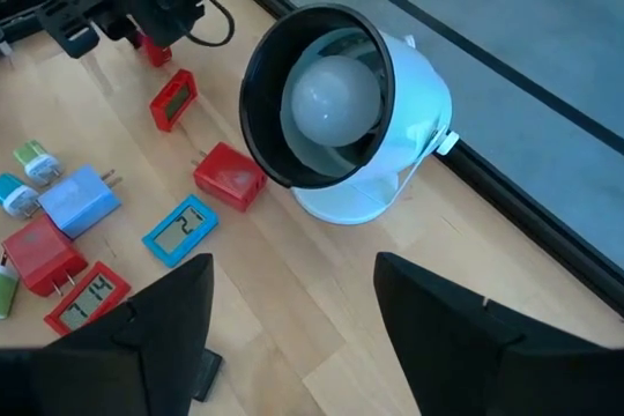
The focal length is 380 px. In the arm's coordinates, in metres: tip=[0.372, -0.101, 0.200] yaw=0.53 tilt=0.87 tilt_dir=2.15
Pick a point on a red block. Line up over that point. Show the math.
Red block: pixel (45, 258)
Where the gripper would land: (290, 363)
Error right in the image: about -0.206 m
Error up in the image: about 0.079 m
Image right, in the arm's axes = (cos(yaw), sin(yaw)) = (cos(0.53), sin(0.53)) = (0.863, 0.506)
Image up, in the arm's axes = (-sin(yaw), cos(yaw)) = (-0.506, 0.863)
Move = error right * image right + error up * image up = -0.206 * (0.863, 0.506) + 0.079 * (-0.506, 0.863) = (-0.218, -0.036) m
Goal = tip + move = (0.372, -0.101) + (-0.218, -0.036) = (0.154, -0.137) m
Length of the move = sqrt((-0.218)^2 + (-0.036)^2) = 0.221 m
Lined up before moving (within 0.02 m)? 0.221 >= 0.02, so no
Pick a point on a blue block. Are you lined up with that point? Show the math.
Blue block: pixel (78, 201)
Where the gripper would land: (290, 363)
Error right in the image: about -0.191 m
Error up in the image: about 0.133 m
Image right, in the arm's axes = (cos(yaw), sin(yaw)) = (cos(0.53), sin(0.53)) = (0.863, 0.506)
Image up, in the arm's axes = (-sin(yaw), cos(yaw)) = (-0.506, 0.863)
Move = error right * image right + error up * image up = -0.191 * (0.863, 0.506) + 0.133 * (-0.506, 0.863) = (-0.232, 0.018) m
Goal = tip + move = (0.372, -0.101) + (-0.232, 0.018) = (0.140, -0.083) m
Length of the move = sqrt((-0.232)^2 + 0.018^2) = 0.233 m
Lined up (within 0.02 m)? 0.233 >= 0.02, so no
